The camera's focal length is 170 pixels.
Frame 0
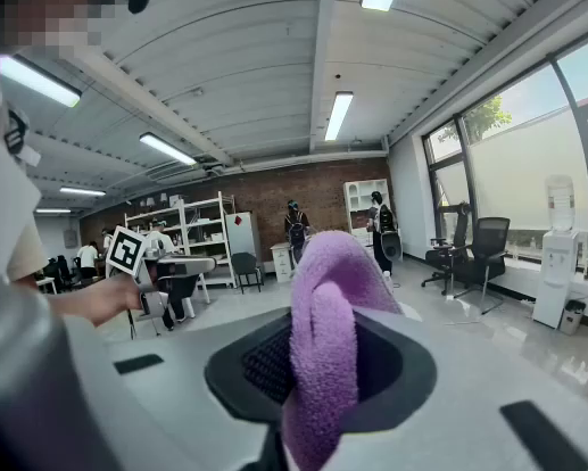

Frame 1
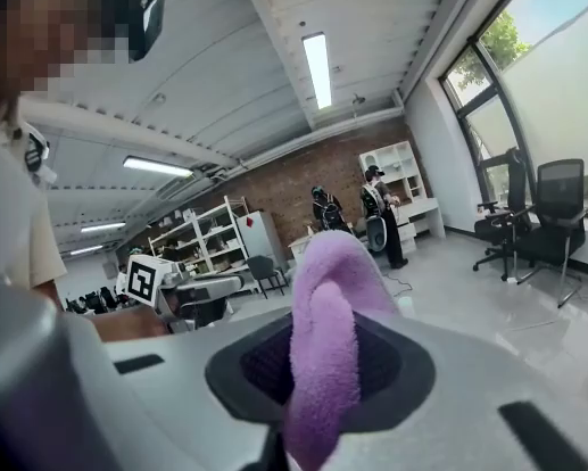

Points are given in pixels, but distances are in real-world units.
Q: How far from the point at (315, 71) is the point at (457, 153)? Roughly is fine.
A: 2.2 meters.
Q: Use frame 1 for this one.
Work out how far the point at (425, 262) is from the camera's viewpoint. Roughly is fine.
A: 2.0 meters.
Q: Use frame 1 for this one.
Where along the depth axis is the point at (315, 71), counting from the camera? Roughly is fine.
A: 1.3 meters.
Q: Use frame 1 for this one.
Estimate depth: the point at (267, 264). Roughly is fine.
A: 2.8 meters.
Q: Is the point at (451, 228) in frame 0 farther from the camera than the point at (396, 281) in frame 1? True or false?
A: True.
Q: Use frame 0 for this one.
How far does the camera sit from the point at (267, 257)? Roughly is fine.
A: 4.1 meters.
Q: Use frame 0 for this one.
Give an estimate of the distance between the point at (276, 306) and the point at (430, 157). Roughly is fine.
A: 3.9 meters.
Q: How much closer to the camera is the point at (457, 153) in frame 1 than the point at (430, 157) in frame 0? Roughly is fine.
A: 0.8 meters.
